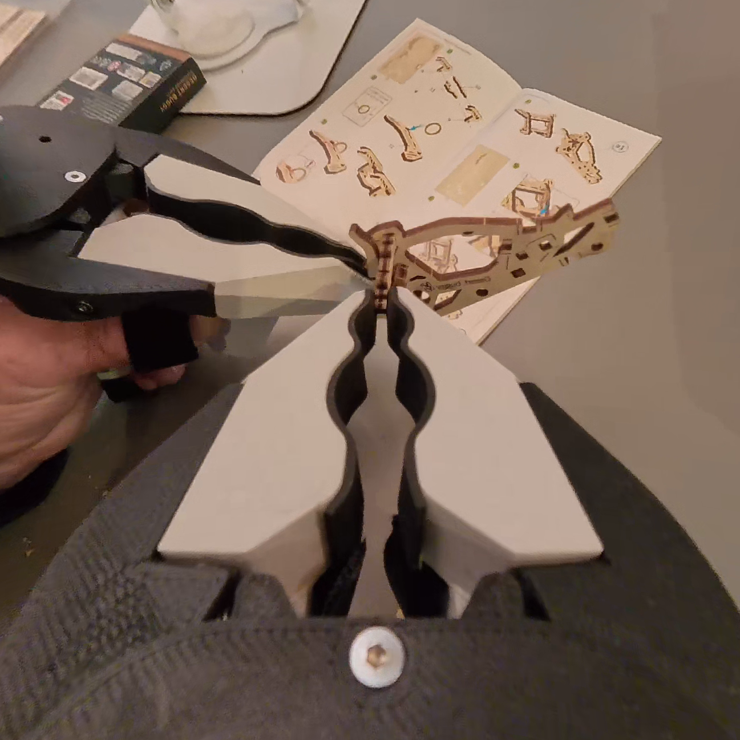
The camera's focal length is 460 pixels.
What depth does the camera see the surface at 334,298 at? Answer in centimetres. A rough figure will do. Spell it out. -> sixteen centimetres
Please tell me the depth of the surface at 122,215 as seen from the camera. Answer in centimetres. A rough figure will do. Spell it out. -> eighteen centimetres
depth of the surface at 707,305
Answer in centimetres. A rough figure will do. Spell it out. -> twenty centimetres
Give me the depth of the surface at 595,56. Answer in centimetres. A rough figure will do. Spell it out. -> twenty-seven centimetres
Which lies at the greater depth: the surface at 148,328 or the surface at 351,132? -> the surface at 351,132
